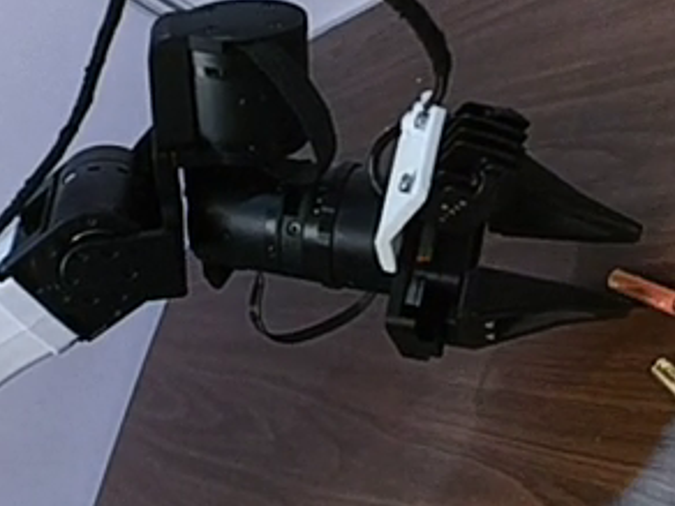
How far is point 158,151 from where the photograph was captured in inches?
13.23

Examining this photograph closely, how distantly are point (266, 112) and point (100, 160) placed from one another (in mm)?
94

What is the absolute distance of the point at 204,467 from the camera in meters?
0.637

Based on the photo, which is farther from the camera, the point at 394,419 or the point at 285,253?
the point at 394,419

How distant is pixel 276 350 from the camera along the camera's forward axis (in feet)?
2.023

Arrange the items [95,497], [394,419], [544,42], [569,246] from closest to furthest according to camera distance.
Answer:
[569,246]
[394,419]
[544,42]
[95,497]

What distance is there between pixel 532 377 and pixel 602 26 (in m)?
0.225

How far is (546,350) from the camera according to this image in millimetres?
383

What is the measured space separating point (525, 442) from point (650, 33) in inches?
9.47

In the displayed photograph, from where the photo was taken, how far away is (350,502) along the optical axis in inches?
18.07

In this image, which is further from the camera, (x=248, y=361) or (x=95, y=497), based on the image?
(x=95, y=497)

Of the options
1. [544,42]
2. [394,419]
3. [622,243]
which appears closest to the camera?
[622,243]

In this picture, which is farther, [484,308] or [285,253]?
[285,253]

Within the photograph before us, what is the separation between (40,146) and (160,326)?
10.13 inches

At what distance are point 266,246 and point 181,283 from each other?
0.138 feet

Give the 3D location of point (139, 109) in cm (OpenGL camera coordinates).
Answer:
(-24.9, 17.6, -95.1)

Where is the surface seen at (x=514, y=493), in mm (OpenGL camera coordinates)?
(83, -117, -360)

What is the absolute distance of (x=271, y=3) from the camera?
33.2 cm

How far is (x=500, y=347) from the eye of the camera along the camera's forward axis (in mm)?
411

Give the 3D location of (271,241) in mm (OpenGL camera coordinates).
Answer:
(-29, 5, -349)

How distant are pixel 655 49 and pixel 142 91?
0.699 m

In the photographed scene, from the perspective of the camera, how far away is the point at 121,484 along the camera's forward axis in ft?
2.542

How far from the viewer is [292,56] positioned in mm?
317
